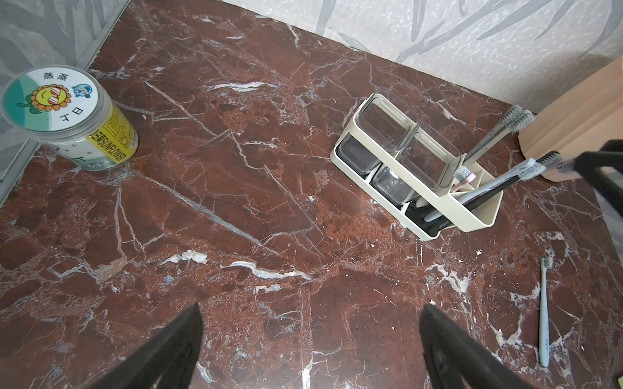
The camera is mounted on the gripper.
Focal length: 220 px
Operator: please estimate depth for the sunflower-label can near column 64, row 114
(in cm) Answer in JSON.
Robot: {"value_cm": 22}
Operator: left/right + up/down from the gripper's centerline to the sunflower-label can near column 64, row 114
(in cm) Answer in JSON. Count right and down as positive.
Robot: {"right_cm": -25, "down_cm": -6}
